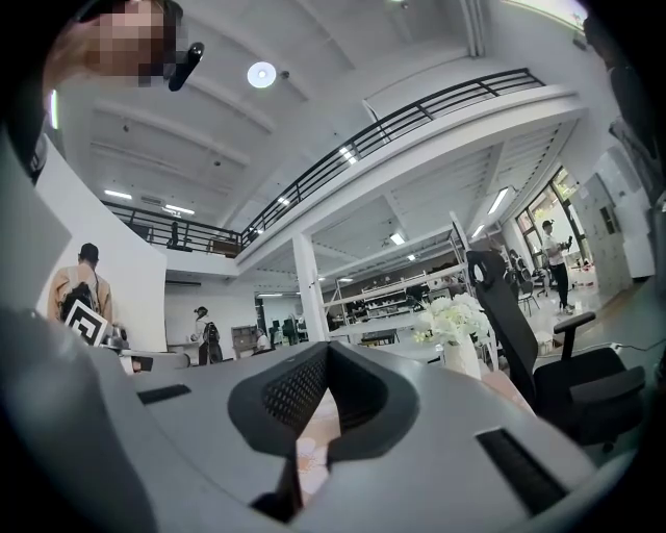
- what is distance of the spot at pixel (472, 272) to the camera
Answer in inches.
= 22.5
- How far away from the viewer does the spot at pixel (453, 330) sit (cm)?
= 21.5
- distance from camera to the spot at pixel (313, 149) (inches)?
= 180.9
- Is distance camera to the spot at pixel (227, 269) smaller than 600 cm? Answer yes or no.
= yes
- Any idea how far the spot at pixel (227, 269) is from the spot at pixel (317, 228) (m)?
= 2.850
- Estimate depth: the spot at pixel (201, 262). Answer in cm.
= 323.2
